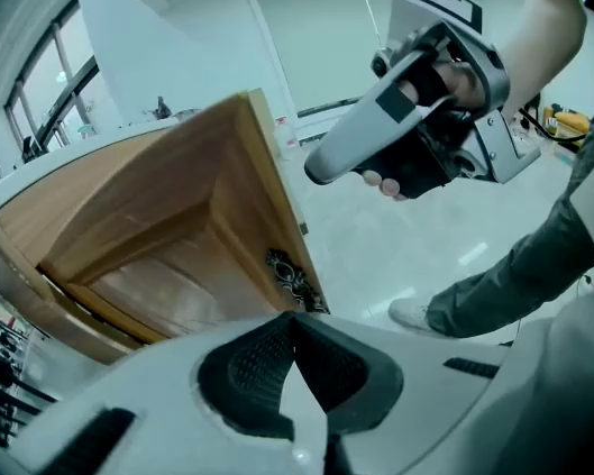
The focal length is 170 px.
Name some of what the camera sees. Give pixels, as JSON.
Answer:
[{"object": "open door", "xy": [179, 248]}]

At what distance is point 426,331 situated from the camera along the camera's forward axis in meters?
0.442

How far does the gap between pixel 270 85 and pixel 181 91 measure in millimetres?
1206

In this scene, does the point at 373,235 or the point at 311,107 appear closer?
the point at 373,235

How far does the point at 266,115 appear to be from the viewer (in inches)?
78.26

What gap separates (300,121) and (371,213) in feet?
6.592

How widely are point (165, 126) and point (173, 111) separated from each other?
7.537 ft

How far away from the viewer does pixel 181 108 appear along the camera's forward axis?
64.57 inches

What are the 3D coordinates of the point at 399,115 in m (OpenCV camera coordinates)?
(0.057, -0.067, 0.072)

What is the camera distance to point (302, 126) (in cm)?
221.6

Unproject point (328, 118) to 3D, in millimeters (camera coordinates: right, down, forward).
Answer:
(489, -1797, 2205)

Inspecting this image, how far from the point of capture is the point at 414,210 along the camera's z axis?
879 millimetres

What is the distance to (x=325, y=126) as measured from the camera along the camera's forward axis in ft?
7.449

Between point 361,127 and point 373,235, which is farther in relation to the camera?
point 373,235

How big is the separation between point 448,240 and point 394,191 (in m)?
0.857

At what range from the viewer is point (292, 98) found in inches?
77.70

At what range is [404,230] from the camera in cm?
80.4

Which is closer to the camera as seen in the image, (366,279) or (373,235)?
(366,279)
